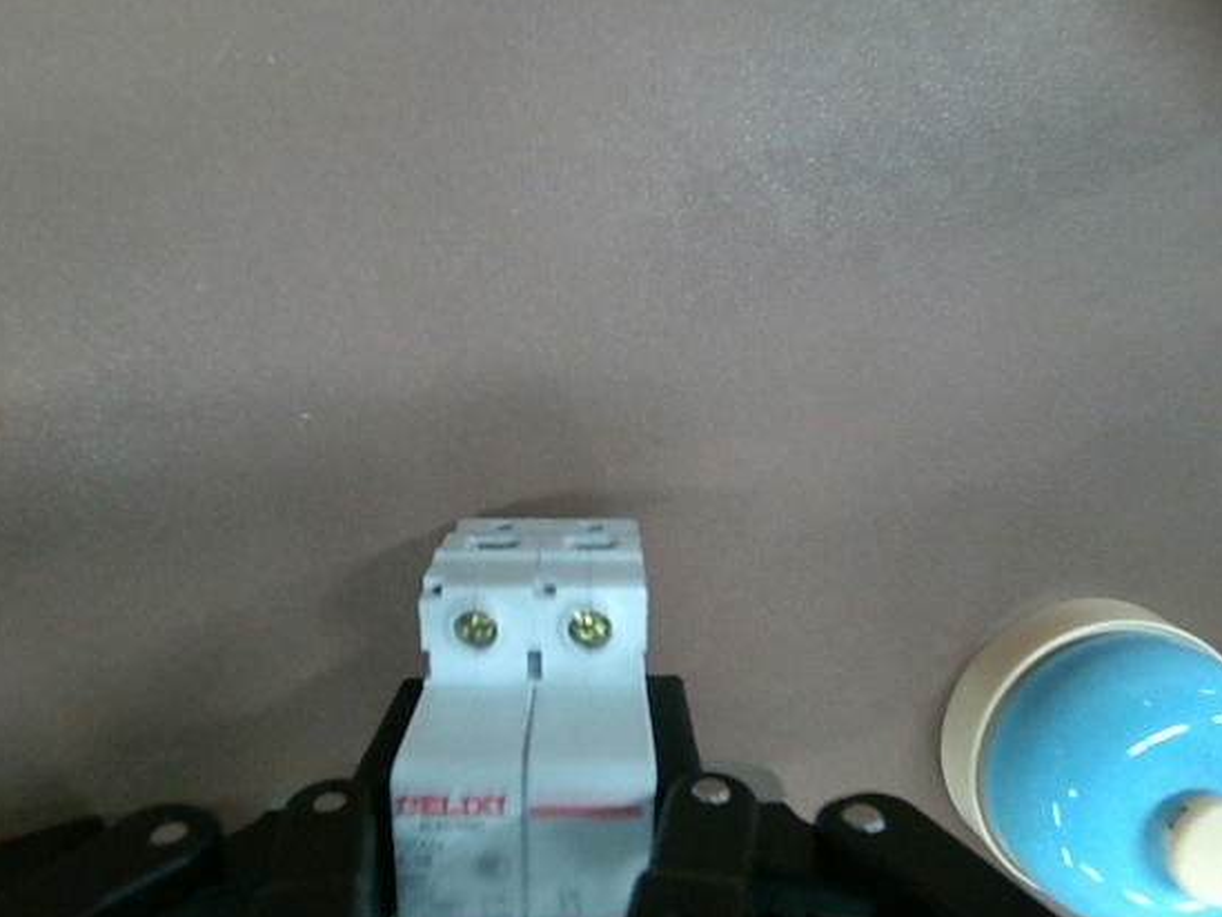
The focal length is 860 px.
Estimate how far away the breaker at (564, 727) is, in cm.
12.6
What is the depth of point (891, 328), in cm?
17.7
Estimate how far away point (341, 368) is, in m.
0.172
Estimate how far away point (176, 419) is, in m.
0.171
